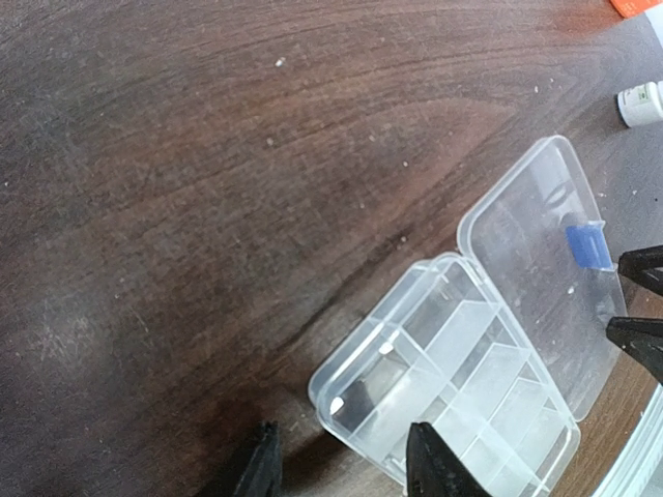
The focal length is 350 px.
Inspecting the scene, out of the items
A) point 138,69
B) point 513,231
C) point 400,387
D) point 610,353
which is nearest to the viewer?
point 138,69

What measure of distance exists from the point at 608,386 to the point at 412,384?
16.3 centimetres

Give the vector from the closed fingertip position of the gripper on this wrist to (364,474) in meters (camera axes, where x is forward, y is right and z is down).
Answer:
(0.013, 0.007, 0.022)

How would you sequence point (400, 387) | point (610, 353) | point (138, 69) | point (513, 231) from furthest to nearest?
point (610, 353), point (513, 231), point (400, 387), point (138, 69)

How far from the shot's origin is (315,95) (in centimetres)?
10.3

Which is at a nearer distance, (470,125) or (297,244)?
(297,244)

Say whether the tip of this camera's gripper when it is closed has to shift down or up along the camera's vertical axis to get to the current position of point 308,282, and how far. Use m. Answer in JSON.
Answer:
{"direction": "up", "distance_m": 0.046}

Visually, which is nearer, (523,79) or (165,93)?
(165,93)

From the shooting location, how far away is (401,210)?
0.113 m

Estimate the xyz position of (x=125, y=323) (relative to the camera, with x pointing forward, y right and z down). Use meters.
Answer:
(0.082, -0.059, 0.018)

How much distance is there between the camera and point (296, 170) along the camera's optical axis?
0.101 meters

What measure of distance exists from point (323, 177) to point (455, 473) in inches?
3.44

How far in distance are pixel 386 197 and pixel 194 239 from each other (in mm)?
61

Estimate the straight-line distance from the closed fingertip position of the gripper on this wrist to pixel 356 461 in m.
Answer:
0.021

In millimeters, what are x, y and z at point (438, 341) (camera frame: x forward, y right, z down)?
(115, 34, 28)

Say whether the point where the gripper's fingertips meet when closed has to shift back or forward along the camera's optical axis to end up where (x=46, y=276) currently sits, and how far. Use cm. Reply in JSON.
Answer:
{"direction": "back", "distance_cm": 2.0}

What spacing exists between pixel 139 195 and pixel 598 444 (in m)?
0.282

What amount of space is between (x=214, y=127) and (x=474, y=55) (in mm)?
117

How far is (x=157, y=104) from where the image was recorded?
0.086m

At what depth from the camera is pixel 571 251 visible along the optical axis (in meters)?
0.149

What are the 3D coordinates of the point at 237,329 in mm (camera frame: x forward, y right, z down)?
(94, -29, 20)

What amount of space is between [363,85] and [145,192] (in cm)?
7.8

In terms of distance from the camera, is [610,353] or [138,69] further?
[610,353]

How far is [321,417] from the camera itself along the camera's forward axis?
10.1 cm

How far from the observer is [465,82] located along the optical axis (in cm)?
12.7

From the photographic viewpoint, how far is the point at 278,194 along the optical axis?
0.099 meters

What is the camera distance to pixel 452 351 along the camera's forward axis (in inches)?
4.62
